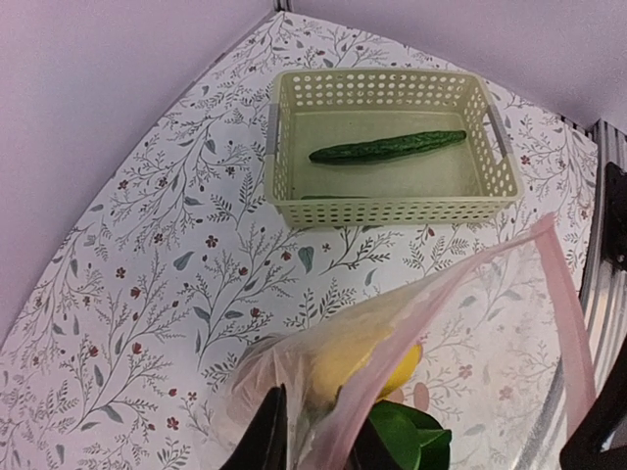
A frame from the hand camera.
[request] At what distance from the camera does the cucumber near x=386, y=147 appear?
[reply] It's about 42.4 centimetres away.
[request] In three-dimensional space, how far apart are the basket near x=392, y=210 and the cucumber near x=386, y=147?
[reply] My estimate is 10.6 centimetres.
[request] What's the z-distance of the point at x=125, y=337 from the camera?
[reply] The point at x=125, y=337 sits about 37.4 centimetres away.
